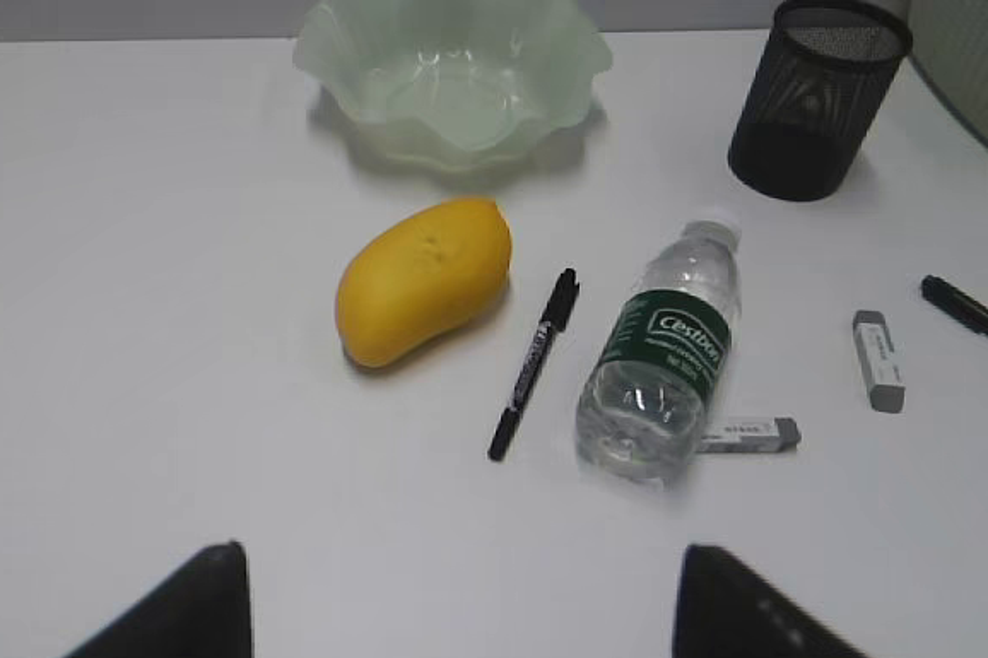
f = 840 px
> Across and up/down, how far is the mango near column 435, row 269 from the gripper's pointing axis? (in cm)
left 0.8cm and down 3.0cm
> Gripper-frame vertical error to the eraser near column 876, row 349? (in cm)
down 7.9cm
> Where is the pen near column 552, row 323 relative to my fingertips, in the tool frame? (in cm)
right 5.8cm, down 6.7cm and forward 35.0cm
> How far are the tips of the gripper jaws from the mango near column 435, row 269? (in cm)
32.6cm
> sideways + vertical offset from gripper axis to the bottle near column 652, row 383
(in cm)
right 9.3cm and down 6.9cm
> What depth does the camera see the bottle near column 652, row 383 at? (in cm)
38.9cm
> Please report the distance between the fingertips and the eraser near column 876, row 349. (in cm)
42.0cm
